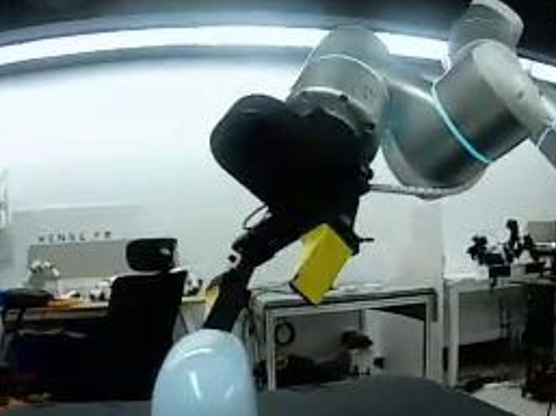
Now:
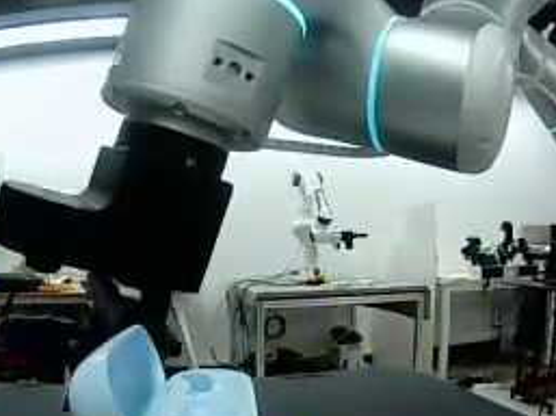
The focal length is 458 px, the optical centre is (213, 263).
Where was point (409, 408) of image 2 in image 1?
[414, 415]
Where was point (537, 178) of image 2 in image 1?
[538, 177]
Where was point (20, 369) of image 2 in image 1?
[32, 384]
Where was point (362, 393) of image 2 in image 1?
[368, 401]
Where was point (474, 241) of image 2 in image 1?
[480, 241]
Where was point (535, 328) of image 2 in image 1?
[544, 325]
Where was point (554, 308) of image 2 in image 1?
out of view
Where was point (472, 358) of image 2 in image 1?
[482, 358]
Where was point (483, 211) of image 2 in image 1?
[487, 210]
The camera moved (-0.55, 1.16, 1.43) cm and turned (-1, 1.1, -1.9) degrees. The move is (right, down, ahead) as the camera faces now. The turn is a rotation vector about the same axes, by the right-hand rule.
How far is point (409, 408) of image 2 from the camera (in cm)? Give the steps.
Match in image 1: (414, 415)
Lens distortion: too large to triangulate
Estimated depth ≈ 51.1 cm
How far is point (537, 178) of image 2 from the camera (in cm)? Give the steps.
Match in image 1: (538, 177)
Lens distortion: too large to triangulate
Estimated depth ≈ 331.4 cm
